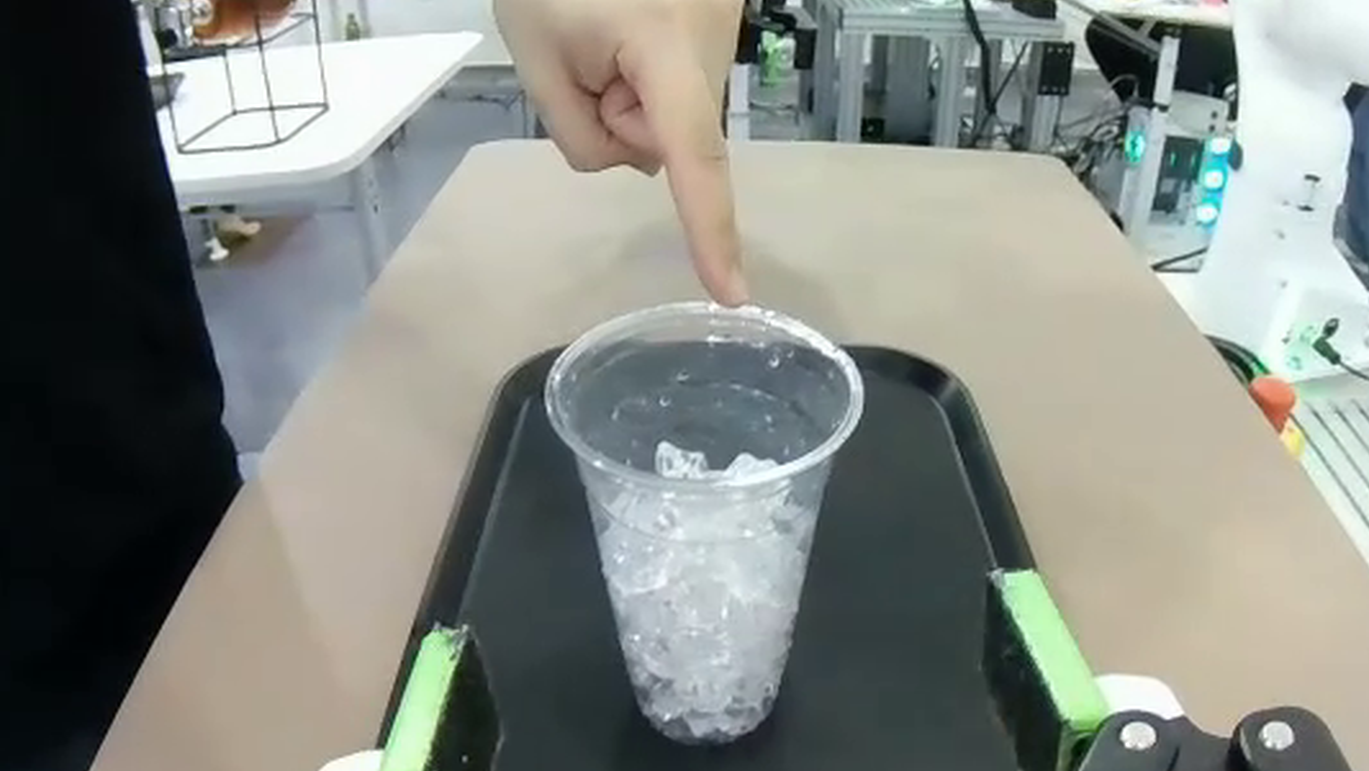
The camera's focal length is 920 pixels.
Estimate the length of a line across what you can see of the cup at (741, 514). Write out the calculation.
Real span ≈ 13.1 cm
Opposite edges: (676, 304), (786, 660)
Span in pixels = sqrt((786 - 676)^2 + (660 - 304)^2) = 373 px
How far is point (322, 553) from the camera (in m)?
0.41
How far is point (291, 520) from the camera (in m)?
0.42
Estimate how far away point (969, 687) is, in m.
0.36
